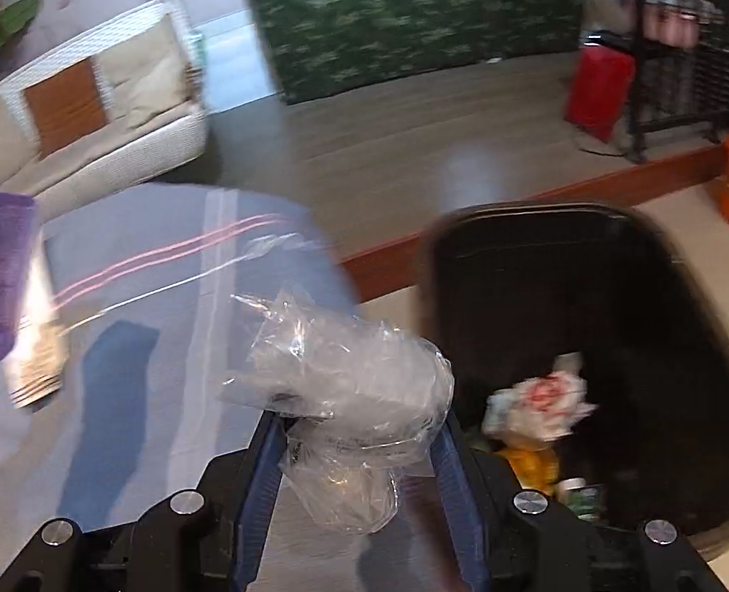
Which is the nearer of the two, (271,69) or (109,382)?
(109,382)

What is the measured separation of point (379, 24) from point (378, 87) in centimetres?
34.3

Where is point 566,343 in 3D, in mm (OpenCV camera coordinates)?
(212, 49, 436)

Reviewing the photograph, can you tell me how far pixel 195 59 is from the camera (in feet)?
4.178

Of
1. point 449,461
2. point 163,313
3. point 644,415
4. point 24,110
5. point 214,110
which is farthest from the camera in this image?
point 214,110

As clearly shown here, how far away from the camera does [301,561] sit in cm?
14.6

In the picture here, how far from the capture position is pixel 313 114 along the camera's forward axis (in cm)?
198.4

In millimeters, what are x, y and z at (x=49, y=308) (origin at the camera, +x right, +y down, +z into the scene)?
(-277, 8, 324)

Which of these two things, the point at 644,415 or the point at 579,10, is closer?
the point at 644,415

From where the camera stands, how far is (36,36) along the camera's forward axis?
172.7 cm

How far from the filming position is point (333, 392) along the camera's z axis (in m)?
0.092

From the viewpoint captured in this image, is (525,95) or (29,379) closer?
(29,379)

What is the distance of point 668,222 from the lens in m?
1.198

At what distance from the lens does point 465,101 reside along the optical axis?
5.855 ft

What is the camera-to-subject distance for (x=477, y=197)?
1233mm

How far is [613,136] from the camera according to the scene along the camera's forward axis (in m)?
1.339

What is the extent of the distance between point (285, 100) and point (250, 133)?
0.300m

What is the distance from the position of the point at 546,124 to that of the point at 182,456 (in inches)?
66.96

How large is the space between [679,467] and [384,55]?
2.266 metres

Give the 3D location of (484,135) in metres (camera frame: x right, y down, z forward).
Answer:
(0.435, -0.582, 1.518)

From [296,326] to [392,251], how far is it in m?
1.049

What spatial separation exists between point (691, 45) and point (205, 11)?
2.338 m

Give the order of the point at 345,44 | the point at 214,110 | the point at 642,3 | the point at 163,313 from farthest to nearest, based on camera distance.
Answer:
1. the point at 214,110
2. the point at 345,44
3. the point at 642,3
4. the point at 163,313
